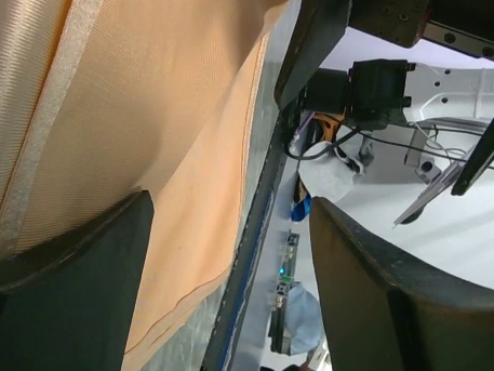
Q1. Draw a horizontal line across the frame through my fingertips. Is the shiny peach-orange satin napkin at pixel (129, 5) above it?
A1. yes

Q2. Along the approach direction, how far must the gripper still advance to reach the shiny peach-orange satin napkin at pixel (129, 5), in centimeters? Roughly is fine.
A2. 3 cm

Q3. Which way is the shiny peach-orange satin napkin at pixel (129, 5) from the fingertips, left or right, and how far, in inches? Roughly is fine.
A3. 1 in left

